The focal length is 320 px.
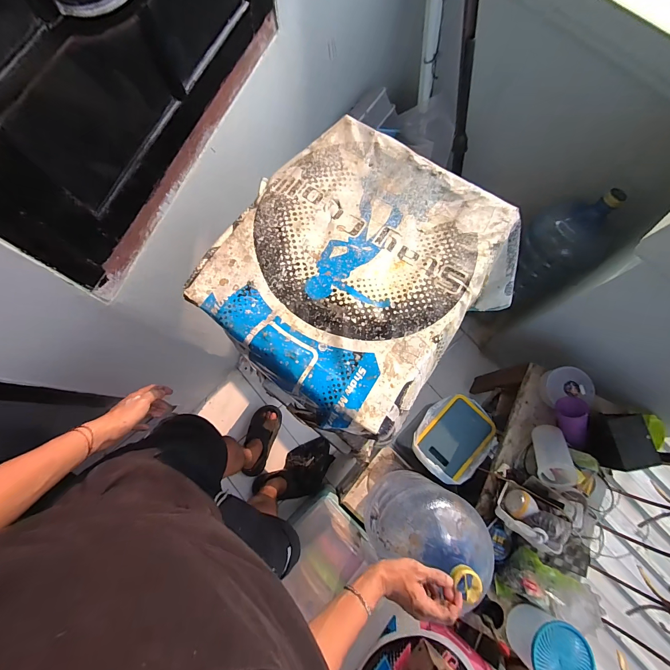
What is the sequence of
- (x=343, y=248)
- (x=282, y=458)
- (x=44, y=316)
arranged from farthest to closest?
(x=282, y=458)
(x=44, y=316)
(x=343, y=248)

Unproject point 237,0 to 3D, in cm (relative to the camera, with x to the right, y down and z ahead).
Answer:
(-20.4, -70.0, 67.7)

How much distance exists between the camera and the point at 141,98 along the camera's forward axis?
0.767 m

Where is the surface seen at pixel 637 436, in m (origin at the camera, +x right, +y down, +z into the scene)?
(0.795, 0.266, 0.852)

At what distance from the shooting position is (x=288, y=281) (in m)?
0.490

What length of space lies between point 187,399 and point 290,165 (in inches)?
42.23

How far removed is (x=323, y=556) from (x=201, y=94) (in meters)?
1.179

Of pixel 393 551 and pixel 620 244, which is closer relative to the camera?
pixel 393 551

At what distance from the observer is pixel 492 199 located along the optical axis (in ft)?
1.713

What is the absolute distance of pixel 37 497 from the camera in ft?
1.194

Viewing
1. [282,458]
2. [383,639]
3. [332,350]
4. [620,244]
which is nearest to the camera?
[332,350]

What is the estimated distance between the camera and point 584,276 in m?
1.040

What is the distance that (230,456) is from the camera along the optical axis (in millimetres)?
830

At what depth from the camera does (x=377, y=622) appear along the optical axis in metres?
0.860

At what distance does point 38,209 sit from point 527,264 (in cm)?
140.1

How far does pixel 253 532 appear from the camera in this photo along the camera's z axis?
0.591m

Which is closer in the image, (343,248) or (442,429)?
(343,248)

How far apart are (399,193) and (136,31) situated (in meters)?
0.474

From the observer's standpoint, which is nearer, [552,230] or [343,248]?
[343,248]

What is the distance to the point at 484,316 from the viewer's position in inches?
56.00

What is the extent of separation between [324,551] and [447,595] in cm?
50.4

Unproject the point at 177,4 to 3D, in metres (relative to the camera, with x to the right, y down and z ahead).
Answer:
(-0.265, -0.558, 0.546)

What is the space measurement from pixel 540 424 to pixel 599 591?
145.1cm
